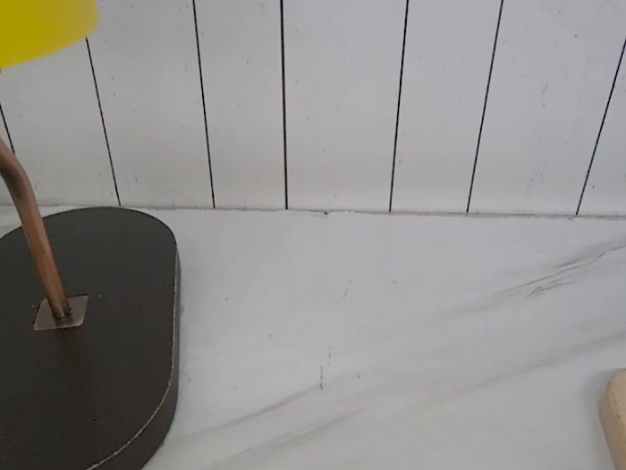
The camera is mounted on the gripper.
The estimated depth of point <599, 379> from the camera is 276 mm.
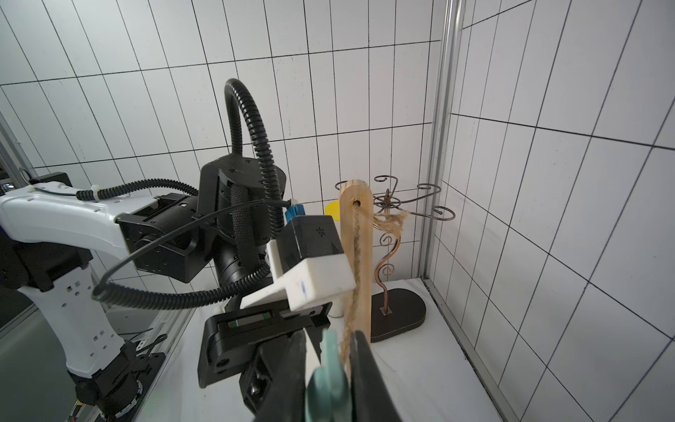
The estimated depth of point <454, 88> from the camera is 556 mm.
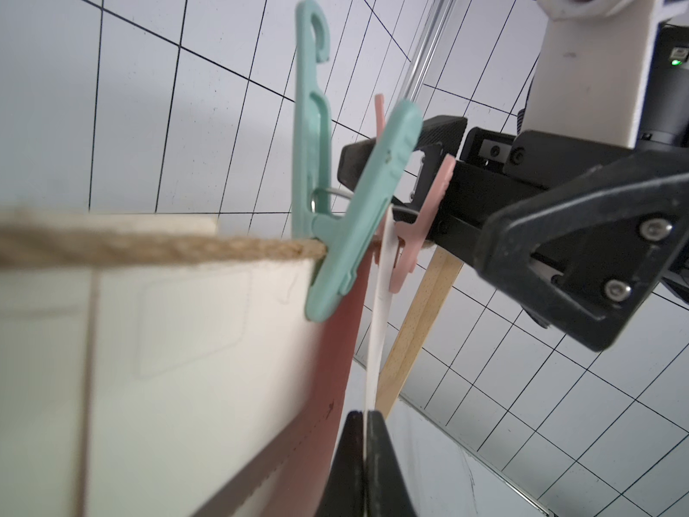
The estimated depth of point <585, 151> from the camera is 113 mm.
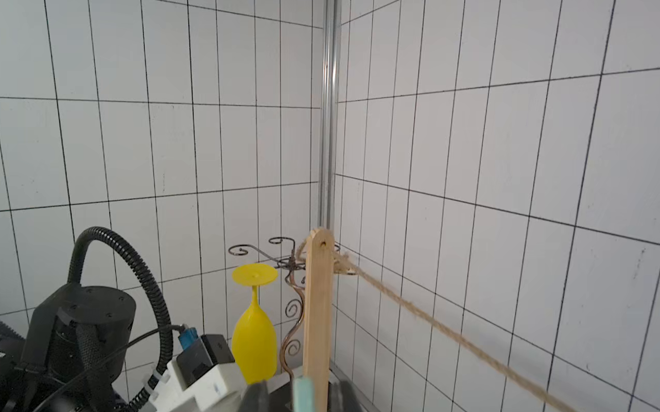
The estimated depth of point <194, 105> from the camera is 665 mm.
